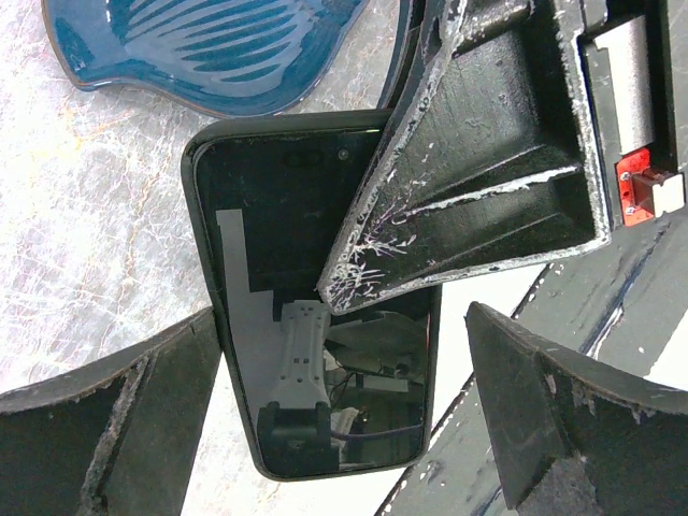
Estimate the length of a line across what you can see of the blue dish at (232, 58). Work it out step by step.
Physical size ≈ 15.1 cm
Edge pixels: (59, 58), (332, 58)
Size in pixels = 332 - 59 = 273 px
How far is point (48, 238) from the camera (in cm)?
25.2
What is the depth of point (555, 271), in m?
0.308
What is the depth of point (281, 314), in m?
0.140
